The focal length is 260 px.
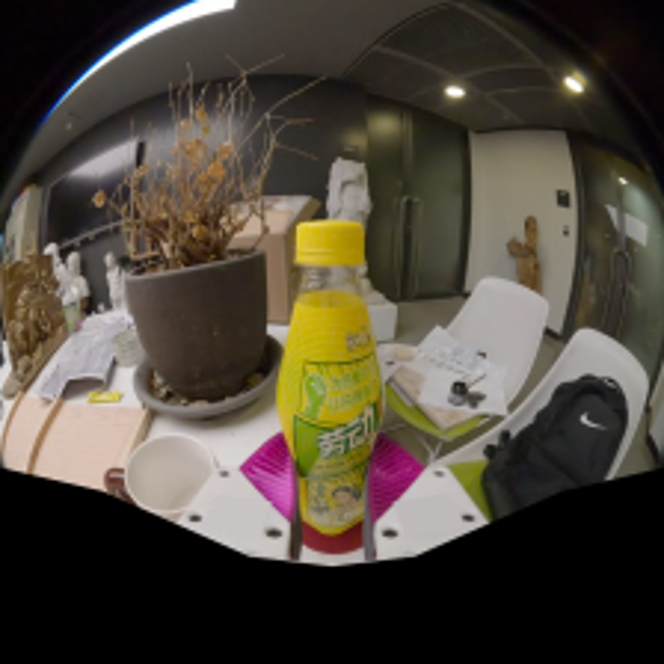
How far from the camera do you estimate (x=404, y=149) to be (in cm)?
242.7

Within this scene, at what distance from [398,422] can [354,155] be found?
245.4 cm

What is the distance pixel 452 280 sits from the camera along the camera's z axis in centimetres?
341.3

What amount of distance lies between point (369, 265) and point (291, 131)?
172.6 cm

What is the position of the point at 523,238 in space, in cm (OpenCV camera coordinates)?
(238.9, -115.9, 241.9)

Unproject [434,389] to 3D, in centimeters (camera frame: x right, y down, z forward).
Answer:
(33.7, 19.4, 79.8)

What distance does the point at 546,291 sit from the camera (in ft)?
7.421

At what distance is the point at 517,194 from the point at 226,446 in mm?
3681

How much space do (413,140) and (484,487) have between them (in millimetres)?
3385

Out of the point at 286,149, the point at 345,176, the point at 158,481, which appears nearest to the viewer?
the point at 158,481

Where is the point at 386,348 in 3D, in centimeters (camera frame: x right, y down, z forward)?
(22.9, 7.2, 107.8)

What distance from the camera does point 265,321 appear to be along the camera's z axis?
0.376m

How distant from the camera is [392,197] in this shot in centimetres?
265.9

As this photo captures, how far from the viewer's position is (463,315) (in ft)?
3.409

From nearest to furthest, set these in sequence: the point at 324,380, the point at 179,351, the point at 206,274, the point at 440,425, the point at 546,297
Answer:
the point at 324,380 < the point at 206,274 < the point at 179,351 < the point at 440,425 < the point at 546,297

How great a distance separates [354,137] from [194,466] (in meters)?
2.864

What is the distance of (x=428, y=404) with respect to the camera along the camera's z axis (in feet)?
2.415

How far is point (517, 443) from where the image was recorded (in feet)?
1.577

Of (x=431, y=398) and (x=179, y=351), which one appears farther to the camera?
(x=431, y=398)

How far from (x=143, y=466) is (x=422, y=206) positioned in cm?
337.7

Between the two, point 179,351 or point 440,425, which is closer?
point 179,351

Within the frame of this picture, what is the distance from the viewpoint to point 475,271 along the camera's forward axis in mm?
3364

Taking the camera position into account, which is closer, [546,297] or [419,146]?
[546,297]
